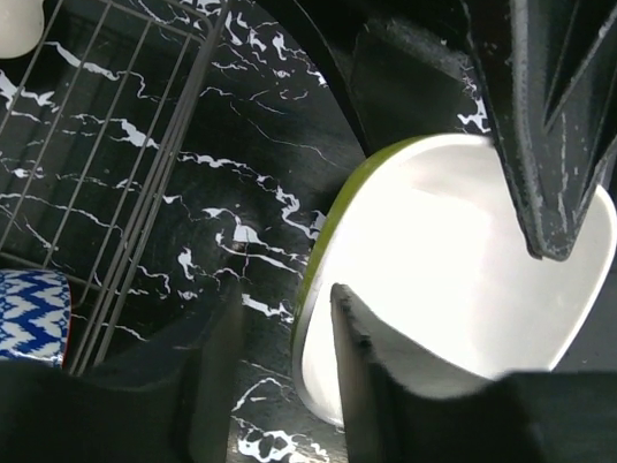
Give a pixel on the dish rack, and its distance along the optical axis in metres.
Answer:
(174, 149), 0.338 metres

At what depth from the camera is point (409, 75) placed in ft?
0.558

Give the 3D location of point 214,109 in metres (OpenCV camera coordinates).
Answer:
(-0.073, -0.095, 0.348)

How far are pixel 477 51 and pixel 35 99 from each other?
323 mm

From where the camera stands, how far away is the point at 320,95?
0.369 m

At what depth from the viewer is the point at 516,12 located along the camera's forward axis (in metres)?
0.099

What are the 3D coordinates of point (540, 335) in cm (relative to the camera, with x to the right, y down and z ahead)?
(8.1, 3.7, 15.9)

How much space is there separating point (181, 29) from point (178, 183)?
0.405 feet

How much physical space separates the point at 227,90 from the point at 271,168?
0.232 feet

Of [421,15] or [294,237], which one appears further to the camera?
[294,237]

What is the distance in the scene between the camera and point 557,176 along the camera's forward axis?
12.1 centimetres

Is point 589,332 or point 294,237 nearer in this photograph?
point 294,237

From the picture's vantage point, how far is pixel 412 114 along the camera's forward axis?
172 millimetres

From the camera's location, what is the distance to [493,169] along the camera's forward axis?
14.5 centimetres

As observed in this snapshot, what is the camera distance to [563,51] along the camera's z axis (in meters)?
0.114

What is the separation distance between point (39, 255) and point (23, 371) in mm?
324

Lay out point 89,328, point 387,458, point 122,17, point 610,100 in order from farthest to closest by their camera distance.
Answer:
point 122,17 > point 89,328 > point 610,100 > point 387,458

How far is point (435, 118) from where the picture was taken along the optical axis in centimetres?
17.7
